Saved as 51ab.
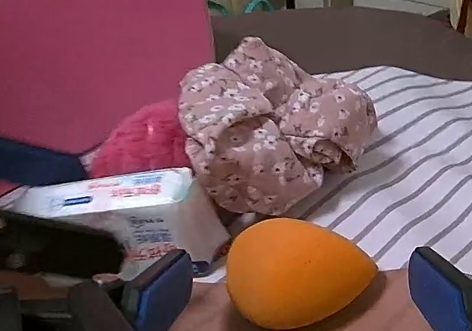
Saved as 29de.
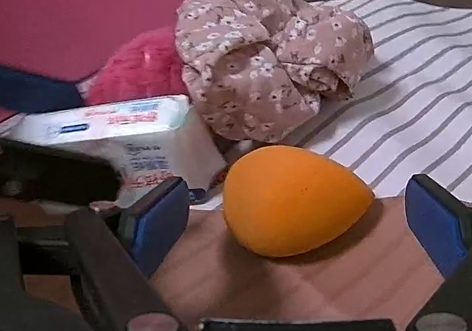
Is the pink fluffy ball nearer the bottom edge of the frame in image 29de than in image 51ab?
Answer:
No.
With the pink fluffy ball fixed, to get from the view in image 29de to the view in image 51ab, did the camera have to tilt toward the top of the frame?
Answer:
Yes.
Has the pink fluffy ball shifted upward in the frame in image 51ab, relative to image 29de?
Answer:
No.
